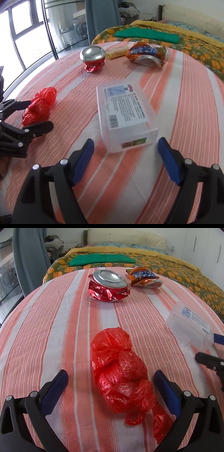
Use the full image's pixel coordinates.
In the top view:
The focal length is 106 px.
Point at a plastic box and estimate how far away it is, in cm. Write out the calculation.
Location: (123, 112)
Edge pixels: (99, 119), (152, 110)
Size in pixels = √((152 - 99)² + (119 - 110)²) = 54 px
True size ≈ 5.8 cm
Distance from the camera = focal length × true size / size in pixels = 106 × 5.8 / 54 = 11.4 cm
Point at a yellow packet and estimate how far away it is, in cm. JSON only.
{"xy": [116, 51], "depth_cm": 25.7}
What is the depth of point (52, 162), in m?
0.10
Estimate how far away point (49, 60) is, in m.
1.98
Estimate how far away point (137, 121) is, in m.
0.10
